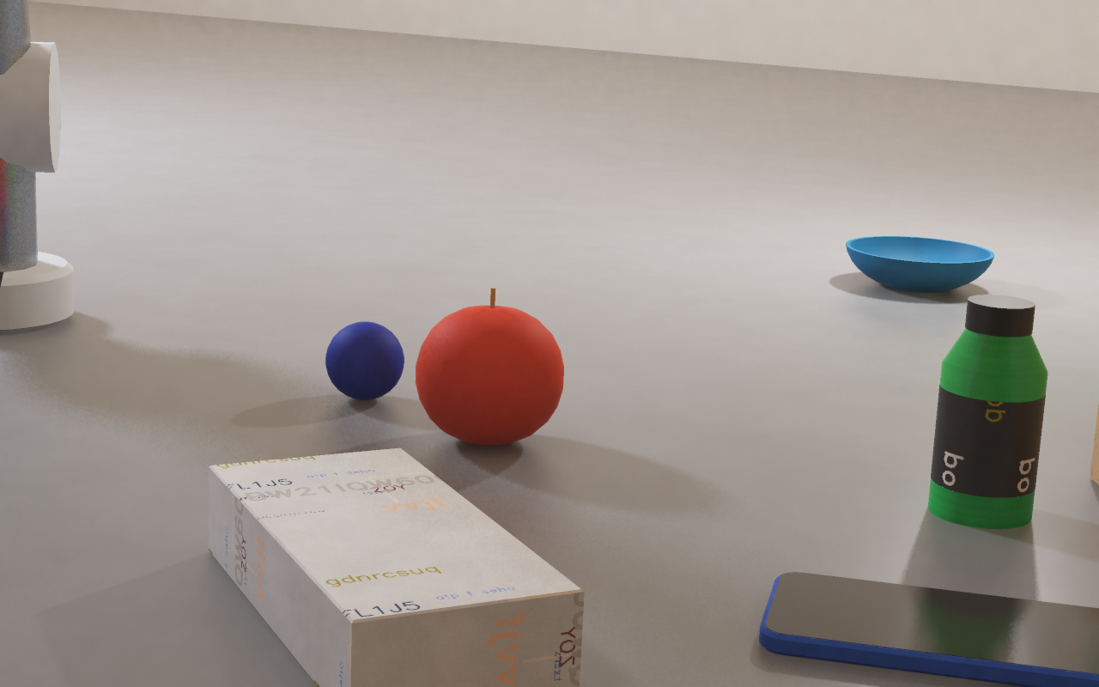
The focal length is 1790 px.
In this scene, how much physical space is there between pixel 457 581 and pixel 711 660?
10.4 cm

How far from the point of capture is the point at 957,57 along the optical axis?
329.0 cm

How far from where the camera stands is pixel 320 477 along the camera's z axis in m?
0.722

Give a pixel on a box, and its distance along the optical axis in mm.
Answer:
(391, 575), 618 mm

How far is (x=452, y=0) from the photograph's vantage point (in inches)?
150.96

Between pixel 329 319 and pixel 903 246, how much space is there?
1.610ft

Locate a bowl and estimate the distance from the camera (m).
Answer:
(919, 270), 1.308 m

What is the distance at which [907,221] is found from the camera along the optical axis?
1.668 m

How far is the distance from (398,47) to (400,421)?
8.664ft

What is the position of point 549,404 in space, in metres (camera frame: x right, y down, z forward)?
(0.000, 0.030, 0.889)

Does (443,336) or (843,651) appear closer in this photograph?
(843,651)

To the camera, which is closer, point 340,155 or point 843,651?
point 843,651

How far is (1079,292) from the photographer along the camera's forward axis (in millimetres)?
1367

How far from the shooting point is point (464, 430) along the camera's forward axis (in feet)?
2.896

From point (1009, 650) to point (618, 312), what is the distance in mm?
601

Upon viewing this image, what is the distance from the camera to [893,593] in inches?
27.72

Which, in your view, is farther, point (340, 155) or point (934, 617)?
point (340, 155)

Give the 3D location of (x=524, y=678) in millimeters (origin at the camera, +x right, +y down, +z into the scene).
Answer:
(-9, 115, 611)

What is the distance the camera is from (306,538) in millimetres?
651
